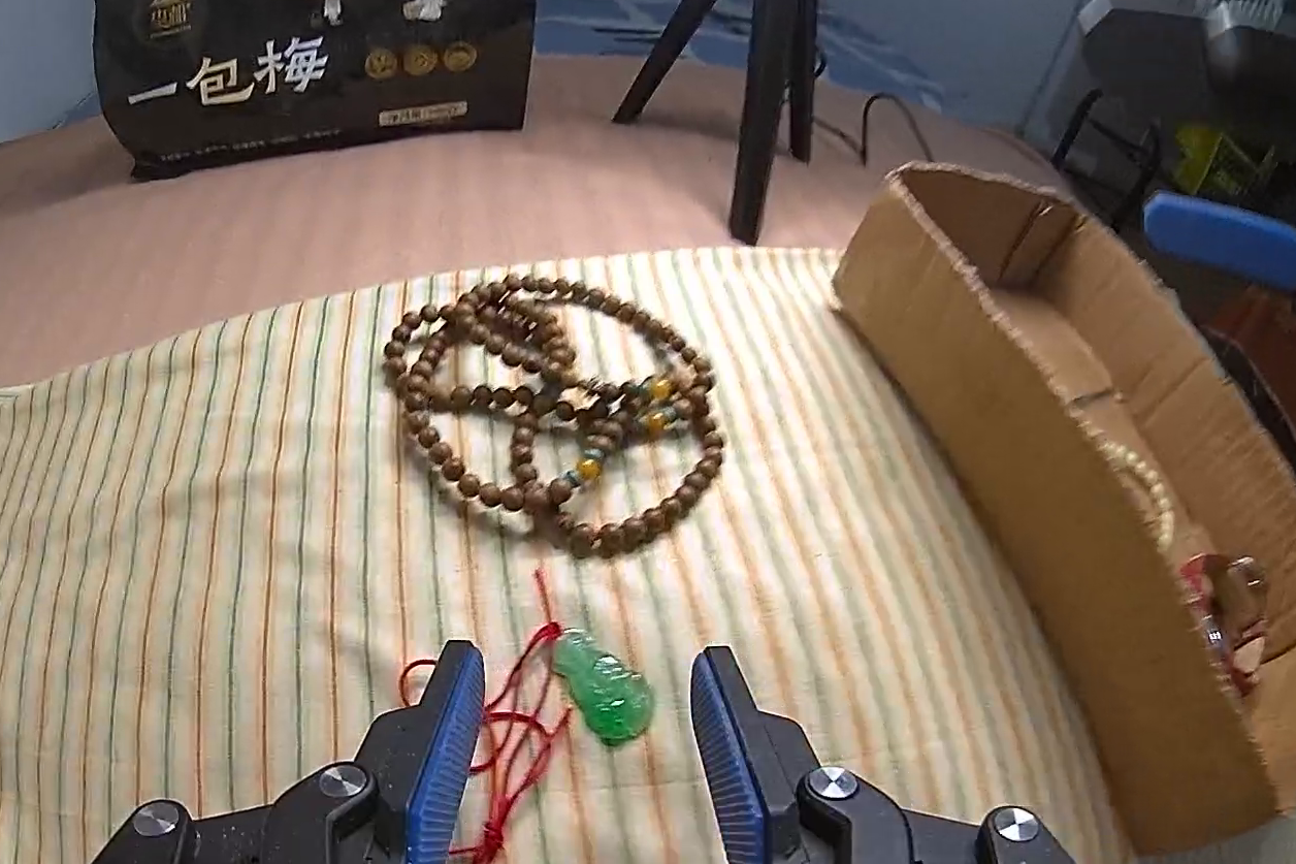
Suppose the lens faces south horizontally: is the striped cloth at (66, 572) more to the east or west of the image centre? east
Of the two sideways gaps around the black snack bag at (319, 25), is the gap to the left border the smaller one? yes
